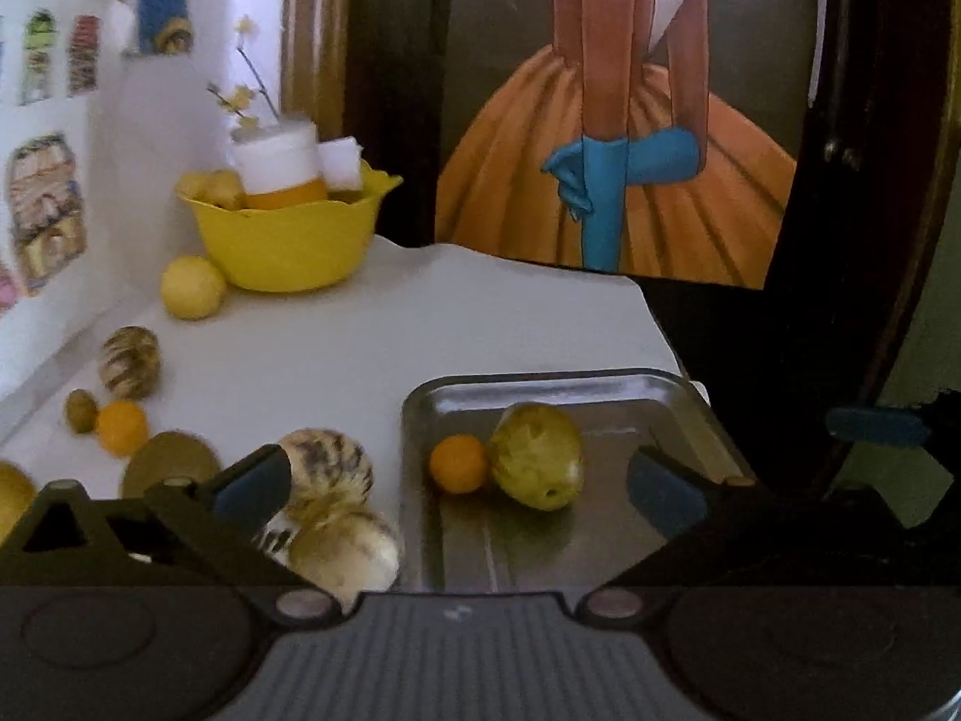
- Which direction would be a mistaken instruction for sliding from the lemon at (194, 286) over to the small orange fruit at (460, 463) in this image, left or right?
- Left.
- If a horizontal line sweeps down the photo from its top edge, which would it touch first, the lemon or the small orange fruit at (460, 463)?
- The lemon.
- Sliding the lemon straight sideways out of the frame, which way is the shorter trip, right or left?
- Left.
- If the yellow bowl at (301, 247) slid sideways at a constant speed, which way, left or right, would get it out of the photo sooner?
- Left.
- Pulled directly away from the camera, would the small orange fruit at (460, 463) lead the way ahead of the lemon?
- No.
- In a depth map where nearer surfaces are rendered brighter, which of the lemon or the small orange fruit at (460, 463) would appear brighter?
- The small orange fruit.
